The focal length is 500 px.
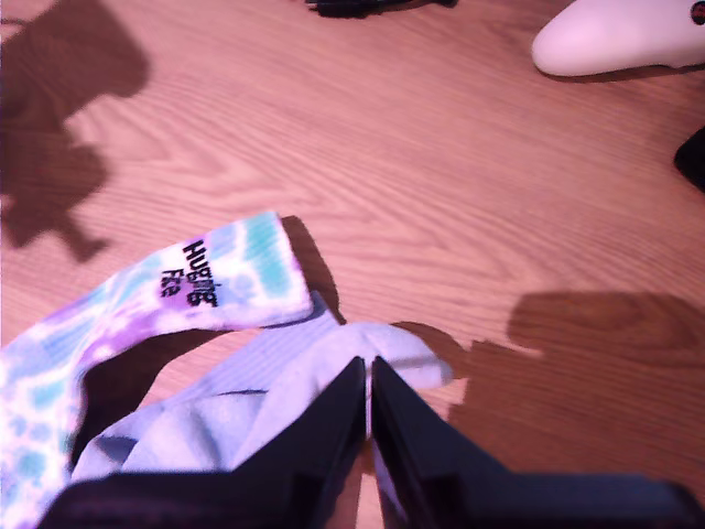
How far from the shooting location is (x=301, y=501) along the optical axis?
59mm

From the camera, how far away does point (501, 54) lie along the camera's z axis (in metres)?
0.30

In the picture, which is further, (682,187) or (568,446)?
(682,187)

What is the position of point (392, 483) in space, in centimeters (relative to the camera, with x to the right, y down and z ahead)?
(0.6, 4.1, 9.5)

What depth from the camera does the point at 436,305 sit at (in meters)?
0.26

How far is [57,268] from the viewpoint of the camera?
0.28 meters

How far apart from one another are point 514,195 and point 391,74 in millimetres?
105

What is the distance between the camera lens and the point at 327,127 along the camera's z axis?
0.29 m

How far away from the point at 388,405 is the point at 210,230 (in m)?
0.21

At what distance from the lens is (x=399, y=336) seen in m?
0.21

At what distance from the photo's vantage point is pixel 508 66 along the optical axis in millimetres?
300

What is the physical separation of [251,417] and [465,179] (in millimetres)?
170

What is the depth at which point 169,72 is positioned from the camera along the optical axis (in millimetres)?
311

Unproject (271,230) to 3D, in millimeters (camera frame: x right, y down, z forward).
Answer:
(-45, -19, 254)

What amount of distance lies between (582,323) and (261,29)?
25.8 cm

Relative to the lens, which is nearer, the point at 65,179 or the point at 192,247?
the point at 192,247

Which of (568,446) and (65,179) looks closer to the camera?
(568,446)

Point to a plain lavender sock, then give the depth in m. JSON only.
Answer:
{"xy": [221, 419], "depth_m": 0.234}
